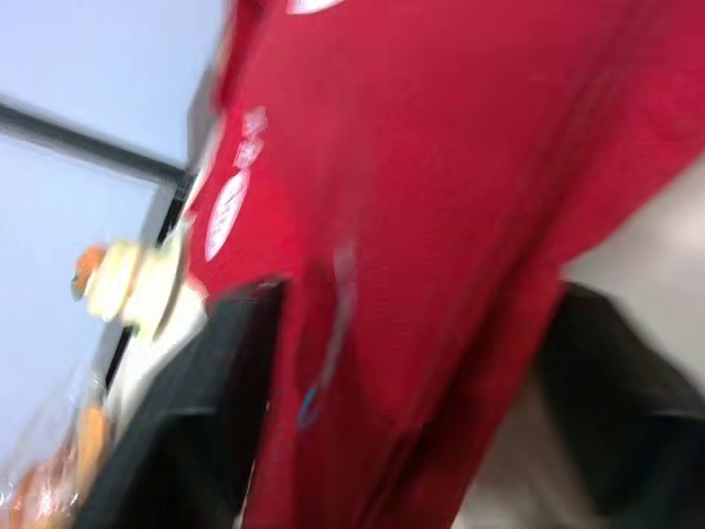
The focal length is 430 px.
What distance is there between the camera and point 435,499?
7.1 cm

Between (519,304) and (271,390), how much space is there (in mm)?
48

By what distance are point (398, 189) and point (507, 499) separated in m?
0.065

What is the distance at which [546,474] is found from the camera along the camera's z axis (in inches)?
3.16

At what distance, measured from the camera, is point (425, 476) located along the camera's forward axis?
0.072 m

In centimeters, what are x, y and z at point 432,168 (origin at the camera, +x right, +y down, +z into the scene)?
(1.5, -1.9, 8.2)

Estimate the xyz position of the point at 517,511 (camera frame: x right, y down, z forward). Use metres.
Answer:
(0.032, 0.047, 0.082)

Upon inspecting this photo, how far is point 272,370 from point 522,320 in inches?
1.81

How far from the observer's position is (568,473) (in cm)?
7.8

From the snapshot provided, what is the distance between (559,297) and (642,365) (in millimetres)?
16

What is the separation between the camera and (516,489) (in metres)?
0.083

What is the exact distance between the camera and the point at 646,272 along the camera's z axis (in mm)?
79

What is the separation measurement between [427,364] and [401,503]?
0.077ft

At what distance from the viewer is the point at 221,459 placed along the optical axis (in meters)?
0.063

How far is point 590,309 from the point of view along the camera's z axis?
0.069 metres

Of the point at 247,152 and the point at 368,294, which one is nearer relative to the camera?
the point at 368,294

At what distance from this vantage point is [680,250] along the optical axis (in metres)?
0.077

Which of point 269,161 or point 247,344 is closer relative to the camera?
point 247,344

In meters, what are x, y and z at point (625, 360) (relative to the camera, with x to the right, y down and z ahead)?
(0.042, 0.015, 0.066)

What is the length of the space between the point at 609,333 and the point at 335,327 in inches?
2.05

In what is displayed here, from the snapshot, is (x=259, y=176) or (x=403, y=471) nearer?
(x=403, y=471)
